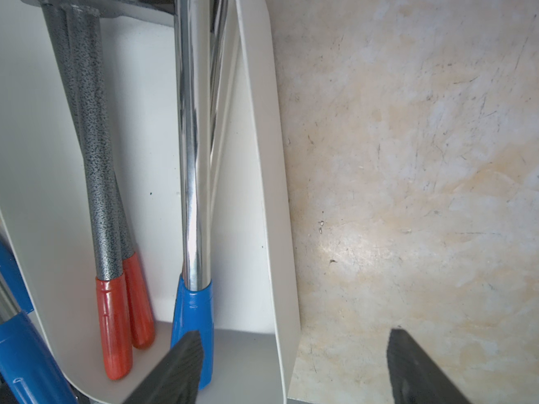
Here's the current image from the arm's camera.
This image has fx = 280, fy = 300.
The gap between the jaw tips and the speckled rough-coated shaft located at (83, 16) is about 26.4cm.
